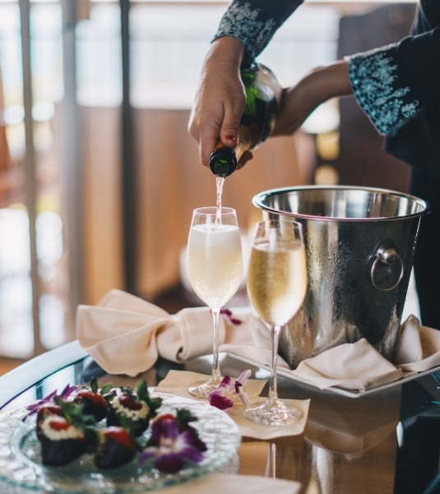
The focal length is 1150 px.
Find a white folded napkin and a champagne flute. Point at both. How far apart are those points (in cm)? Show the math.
White folded napkin: at (149, 333), depth ≈ 138.2 cm
Champagne flute: at (275, 300), depth ≈ 117.7 cm
Gap in the image plane ≈ 15.0 cm
Depth gap = 138.2 − 117.7 = 20.5 cm
Distance = √(gap in the image plane² + depth gap²) = √(15.0² + 20.5²) = 25.4 cm
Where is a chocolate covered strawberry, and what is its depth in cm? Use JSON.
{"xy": [132, 408], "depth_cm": 108.8}
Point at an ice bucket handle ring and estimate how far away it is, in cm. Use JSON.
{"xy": [388, 260], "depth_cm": 125.1}
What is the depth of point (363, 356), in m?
1.273
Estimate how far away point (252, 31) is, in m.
1.518
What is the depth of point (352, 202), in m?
1.427
